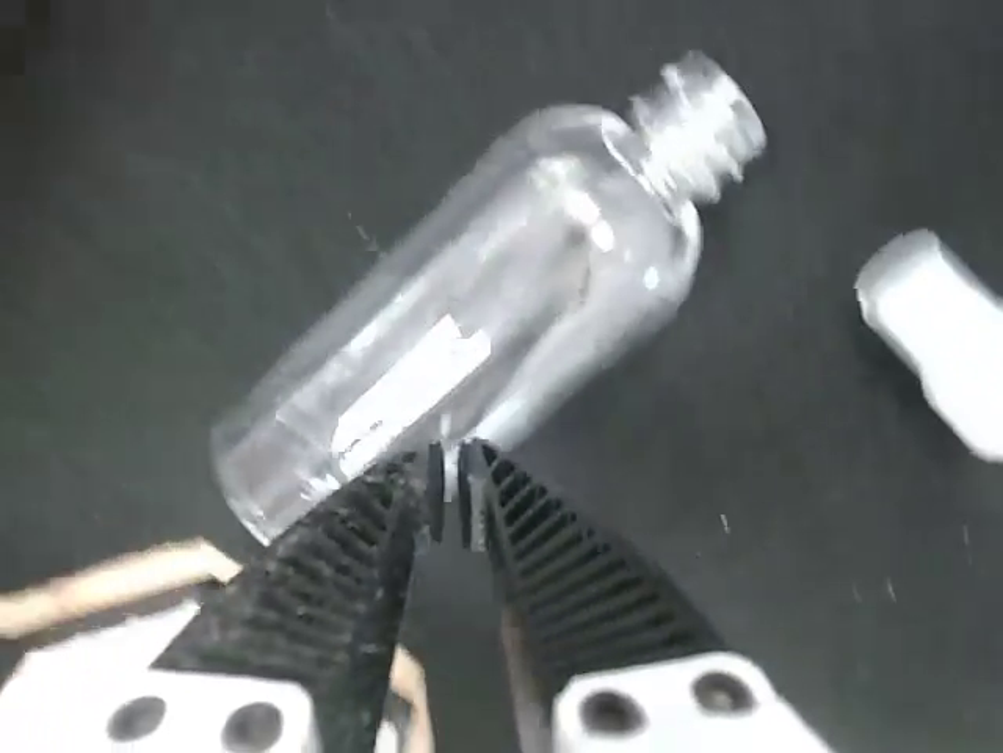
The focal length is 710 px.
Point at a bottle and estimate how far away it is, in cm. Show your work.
Pixel: (558, 254)
Endpoints: (237, 513), (744, 98)
Size in the image = sqrt((744 - 237)^2 + (513 - 98)^2) = 655 px
Actual size: about 14.0 cm
Distance = focal length * actual size / size in the image = 710 * 14.0 / 655 = 15.2 cm
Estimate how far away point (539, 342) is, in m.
0.15
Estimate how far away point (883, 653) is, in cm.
18.5
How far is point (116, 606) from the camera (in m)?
0.18
